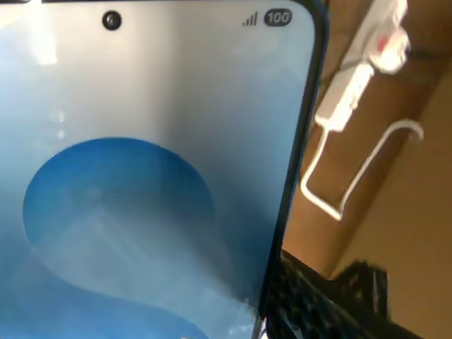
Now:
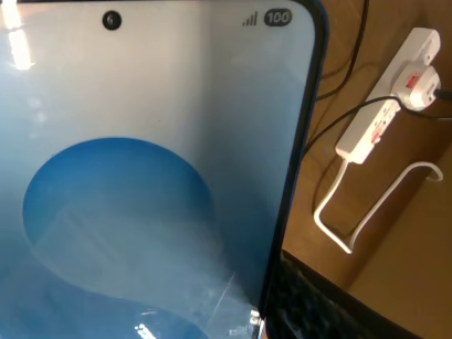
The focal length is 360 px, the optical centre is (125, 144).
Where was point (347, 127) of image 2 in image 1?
[325, 94]
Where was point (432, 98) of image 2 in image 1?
[404, 60]
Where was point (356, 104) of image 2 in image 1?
[331, 71]
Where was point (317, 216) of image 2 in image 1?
[304, 186]
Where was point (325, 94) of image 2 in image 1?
hidden
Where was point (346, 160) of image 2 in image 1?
[326, 128]
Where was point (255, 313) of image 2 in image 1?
moved
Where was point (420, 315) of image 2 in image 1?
[412, 270]
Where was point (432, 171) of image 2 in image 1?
[412, 131]
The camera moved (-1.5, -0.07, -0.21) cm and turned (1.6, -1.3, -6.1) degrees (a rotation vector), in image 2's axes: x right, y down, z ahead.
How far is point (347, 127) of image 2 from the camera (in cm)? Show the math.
Same point in image 1: (325, 94)
Lens distortion: small
With the camera's turn undone = (325, 94) rotated by (-1.6, 1.3, 6.1) degrees = (339, 126)
Parallax in x = 339 − 347 = -8 px, too small to triangulate
Estimated depth ≈ 52.2 cm
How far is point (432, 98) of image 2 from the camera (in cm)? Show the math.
Same point in image 1: (404, 60)
Lens distortion: too large to triangulate
Estimated depth ≈ 49.0 cm
